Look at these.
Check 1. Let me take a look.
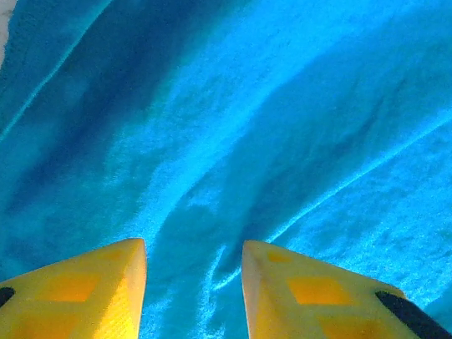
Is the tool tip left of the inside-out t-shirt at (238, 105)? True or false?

True

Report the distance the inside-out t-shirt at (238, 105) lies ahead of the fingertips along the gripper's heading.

~6.9 centimetres

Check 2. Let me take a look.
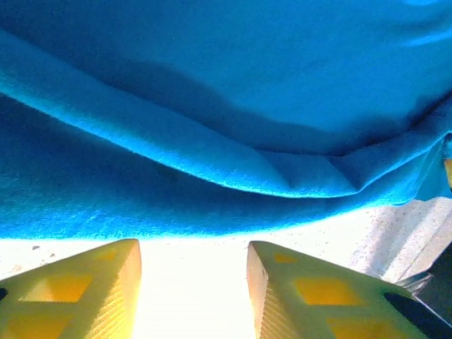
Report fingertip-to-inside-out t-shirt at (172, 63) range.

~6.6 centimetres

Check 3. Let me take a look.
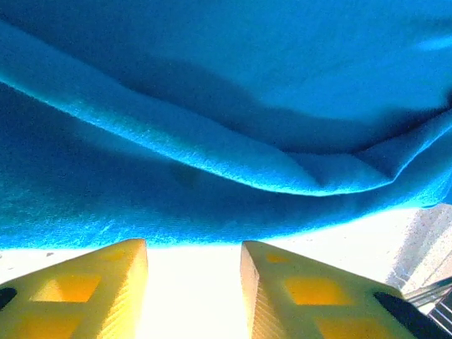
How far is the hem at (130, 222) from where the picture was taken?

~12.8 centimetres

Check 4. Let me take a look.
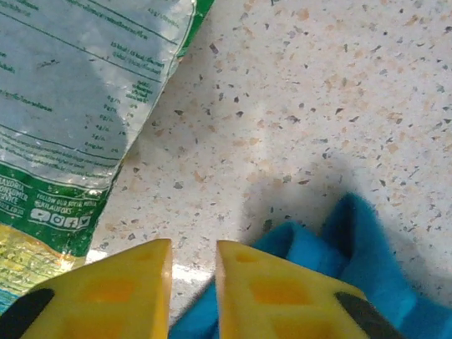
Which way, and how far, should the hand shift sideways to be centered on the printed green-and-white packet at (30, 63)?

Left 3.7 centimetres

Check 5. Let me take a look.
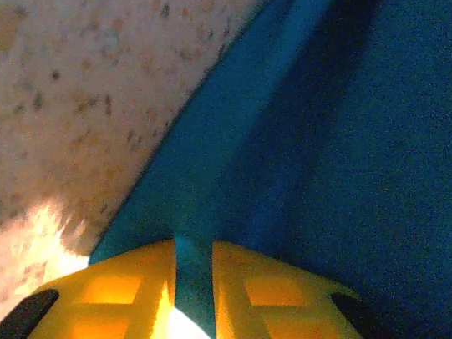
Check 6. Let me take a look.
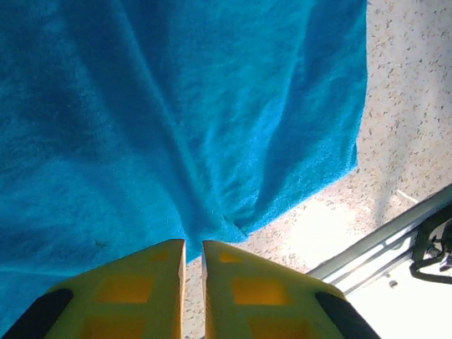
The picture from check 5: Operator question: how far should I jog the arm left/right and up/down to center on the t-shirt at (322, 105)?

Right 3.0 centimetres, then up 4.5 centimetres

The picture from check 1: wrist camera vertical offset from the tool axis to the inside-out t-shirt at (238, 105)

Up 2.0 centimetres

